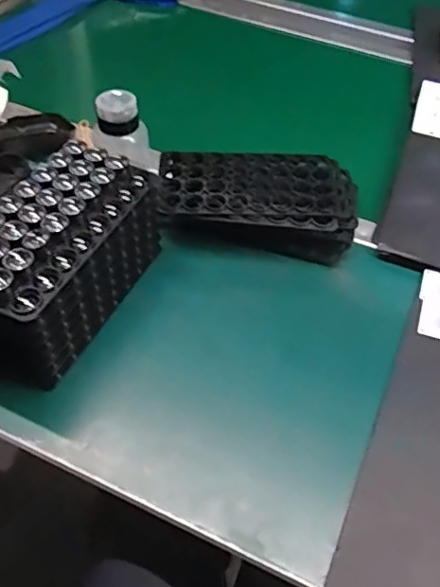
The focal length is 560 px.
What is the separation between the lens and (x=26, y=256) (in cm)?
45.2

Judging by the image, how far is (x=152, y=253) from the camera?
60.0 cm

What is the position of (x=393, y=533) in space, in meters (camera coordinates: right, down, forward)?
(0.134, 0.184, 0.446)

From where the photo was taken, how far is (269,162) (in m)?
0.629

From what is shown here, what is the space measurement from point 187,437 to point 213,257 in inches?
7.92

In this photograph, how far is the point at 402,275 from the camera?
0.596 meters

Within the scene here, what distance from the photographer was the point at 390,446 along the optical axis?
0.492 meters

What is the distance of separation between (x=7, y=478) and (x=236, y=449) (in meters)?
0.854

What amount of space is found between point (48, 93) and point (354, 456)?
36.93 inches

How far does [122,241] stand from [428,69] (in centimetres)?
63.6

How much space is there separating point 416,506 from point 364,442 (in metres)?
0.063

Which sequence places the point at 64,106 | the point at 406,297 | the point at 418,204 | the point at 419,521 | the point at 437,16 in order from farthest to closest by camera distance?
the point at 64,106, the point at 437,16, the point at 418,204, the point at 406,297, the point at 419,521

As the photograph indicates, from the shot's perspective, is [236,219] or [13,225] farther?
[236,219]

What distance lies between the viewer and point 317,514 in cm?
45.8

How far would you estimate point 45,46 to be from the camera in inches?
41.48

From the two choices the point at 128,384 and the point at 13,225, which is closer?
the point at 13,225

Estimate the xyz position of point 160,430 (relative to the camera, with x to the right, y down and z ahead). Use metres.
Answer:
(-0.051, 0.117, 0.501)

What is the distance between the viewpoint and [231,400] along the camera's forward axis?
1.710 feet

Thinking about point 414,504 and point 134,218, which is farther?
point 134,218

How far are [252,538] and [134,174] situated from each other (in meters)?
0.332

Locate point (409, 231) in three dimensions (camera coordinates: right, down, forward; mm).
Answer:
(215, -71, 626)

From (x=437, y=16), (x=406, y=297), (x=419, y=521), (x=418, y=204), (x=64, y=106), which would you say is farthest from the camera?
(x=64, y=106)

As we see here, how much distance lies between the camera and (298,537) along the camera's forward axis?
1.464 feet
